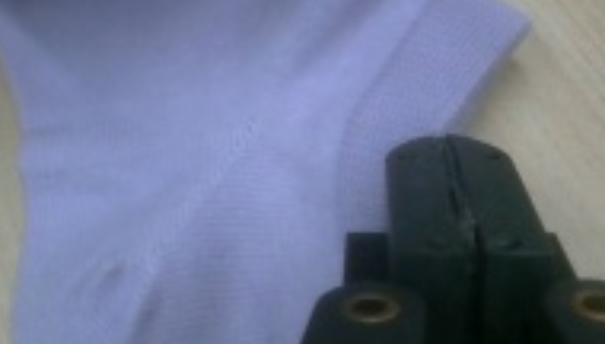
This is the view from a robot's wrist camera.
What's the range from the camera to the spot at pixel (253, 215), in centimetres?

Approx. 10.2 cm

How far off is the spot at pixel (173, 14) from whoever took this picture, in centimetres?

Approx. 12.2 cm

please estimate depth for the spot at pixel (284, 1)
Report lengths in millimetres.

Approx. 118 mm

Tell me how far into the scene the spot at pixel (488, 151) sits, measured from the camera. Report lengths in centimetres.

Approx. 9.4 cm

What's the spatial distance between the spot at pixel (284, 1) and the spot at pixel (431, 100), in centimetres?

Approx. 3.1 cm

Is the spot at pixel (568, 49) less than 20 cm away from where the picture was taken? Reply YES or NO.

YES

